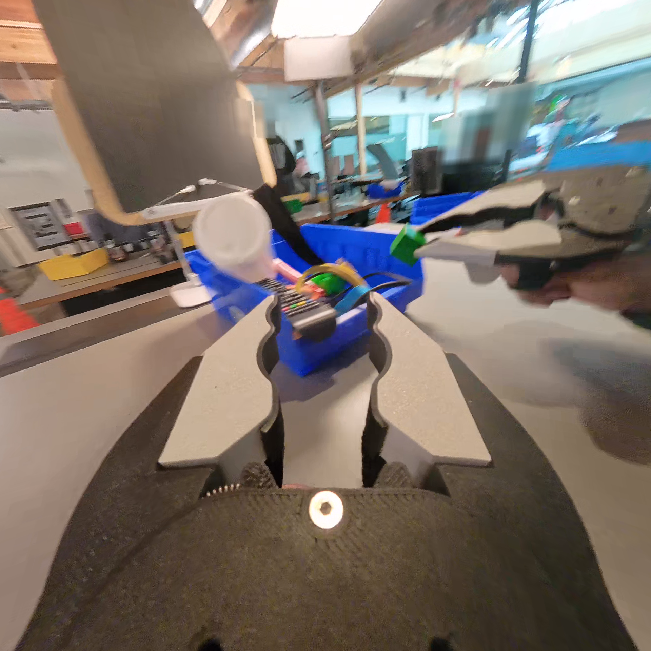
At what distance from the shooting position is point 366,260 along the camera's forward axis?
414mm

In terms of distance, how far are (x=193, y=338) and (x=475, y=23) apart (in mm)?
6744

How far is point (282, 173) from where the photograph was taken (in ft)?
10.824

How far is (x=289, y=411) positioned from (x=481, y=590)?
222 mm

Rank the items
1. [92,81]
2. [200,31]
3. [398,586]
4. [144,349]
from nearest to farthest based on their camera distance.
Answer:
[398,586] → [144,349] → [92,81] → [200,31]

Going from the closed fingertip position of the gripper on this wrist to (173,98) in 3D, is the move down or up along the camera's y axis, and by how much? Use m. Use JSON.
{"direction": "up", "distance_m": 0.414}

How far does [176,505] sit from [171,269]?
1877 millimetres

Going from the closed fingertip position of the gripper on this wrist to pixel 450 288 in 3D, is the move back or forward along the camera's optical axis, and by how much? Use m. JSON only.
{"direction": "forward", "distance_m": 0.278}

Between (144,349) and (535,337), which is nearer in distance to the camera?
(535,337)

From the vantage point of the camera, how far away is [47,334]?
47.7cm

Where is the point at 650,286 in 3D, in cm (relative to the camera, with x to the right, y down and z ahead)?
(25.2, -3.0, 21.2)

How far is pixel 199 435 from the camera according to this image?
68 millimetres

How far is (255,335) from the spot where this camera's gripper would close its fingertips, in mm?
60

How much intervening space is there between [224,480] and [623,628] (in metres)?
0.073

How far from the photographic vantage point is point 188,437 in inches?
2.64

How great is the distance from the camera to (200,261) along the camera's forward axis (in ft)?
1.253

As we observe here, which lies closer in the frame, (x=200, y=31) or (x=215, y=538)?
(x=215, y=538)

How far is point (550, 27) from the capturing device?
415.8 cm

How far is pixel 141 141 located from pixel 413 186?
79.76 inches

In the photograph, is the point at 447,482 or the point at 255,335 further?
the point at 255,335

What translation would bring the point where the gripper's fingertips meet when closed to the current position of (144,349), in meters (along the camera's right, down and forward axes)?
(-0.256, 0.050, 0.234)

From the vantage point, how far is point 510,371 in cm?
25.9

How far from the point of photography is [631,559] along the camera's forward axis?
137mm

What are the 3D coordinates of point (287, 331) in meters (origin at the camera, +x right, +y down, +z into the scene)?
(-0.035, 0.005, 0.250)

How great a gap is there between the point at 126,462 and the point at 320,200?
293.3cm

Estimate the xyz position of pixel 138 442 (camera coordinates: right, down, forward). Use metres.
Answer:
(-0.045, 0.028, 0.066)

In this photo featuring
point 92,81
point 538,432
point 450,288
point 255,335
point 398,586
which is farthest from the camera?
point 92,81
